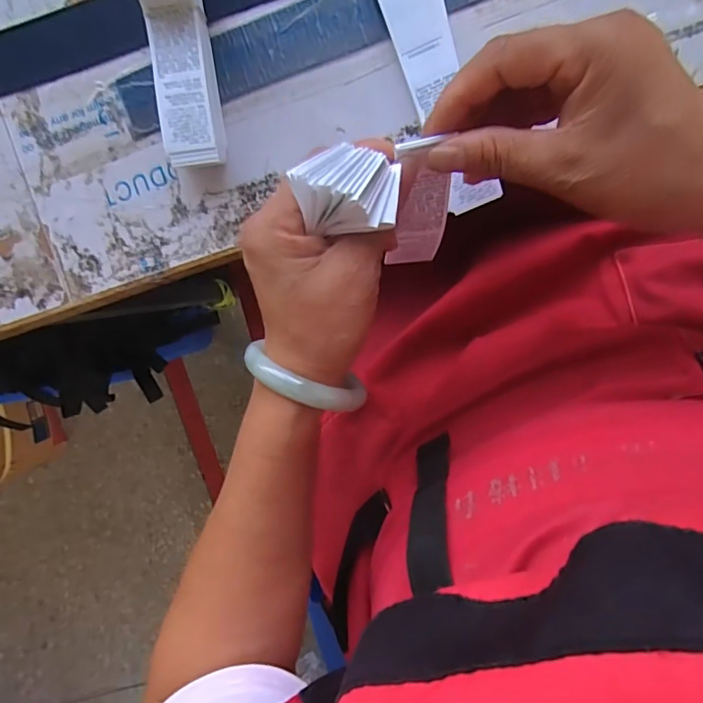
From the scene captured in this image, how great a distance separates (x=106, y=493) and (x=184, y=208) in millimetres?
1091

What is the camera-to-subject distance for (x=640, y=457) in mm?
233

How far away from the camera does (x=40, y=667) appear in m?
1.280

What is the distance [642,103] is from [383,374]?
231 mm

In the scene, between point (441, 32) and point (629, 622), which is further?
point (441, 32)

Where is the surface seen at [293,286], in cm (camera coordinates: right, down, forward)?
(-2.7, -3.0, 22.7)

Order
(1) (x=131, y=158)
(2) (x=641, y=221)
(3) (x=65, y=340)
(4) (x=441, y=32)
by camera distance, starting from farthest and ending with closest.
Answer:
(3) (x=65, y=340)
(1) (x=131, y=158)
(4) (x=441, y=32)
(2) (x=641, y=221)

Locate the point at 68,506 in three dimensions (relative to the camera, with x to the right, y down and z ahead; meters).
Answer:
(-0.689, 0.379, 1.205)

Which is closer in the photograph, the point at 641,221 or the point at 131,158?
the point at 641,221

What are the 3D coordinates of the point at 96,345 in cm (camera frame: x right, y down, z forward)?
(-41.3, -1.0, 79.9)

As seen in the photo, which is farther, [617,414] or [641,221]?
[617,414]

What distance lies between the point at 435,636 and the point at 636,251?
283mm

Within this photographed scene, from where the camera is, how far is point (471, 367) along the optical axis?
1.124ft

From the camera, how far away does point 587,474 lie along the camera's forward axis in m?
0.238

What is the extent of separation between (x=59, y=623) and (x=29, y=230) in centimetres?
132.1

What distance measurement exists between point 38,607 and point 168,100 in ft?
4.614

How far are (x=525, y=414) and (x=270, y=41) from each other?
0.279 m

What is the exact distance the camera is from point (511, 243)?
37.8 centimetres

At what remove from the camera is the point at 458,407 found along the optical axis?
0.337 meters

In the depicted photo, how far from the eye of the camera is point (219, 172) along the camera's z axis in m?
0.326

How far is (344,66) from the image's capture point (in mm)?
310

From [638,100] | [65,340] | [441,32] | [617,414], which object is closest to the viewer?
[638,100]

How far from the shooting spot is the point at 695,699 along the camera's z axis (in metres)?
0.132
